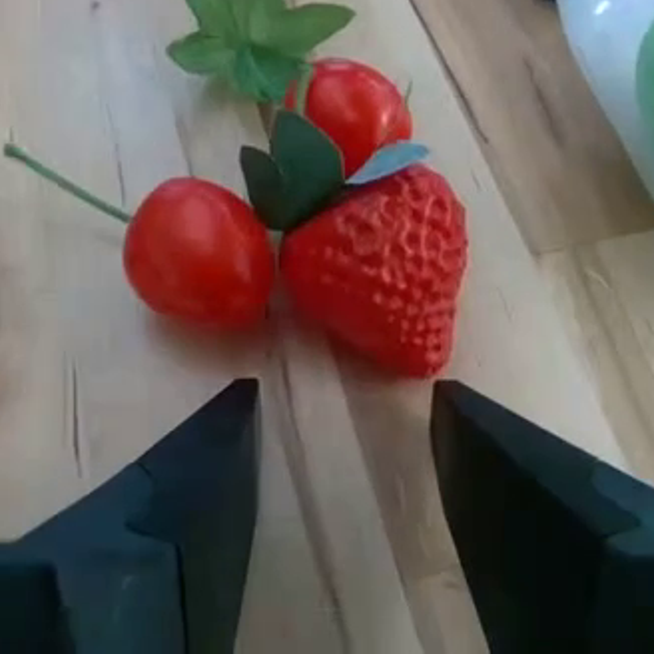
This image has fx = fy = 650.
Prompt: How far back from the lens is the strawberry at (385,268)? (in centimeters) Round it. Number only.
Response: 10

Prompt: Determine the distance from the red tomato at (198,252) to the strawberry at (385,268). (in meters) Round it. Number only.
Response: 0.03

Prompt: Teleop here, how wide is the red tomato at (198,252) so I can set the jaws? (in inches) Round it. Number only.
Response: 1

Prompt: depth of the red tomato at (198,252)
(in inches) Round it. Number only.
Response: 4

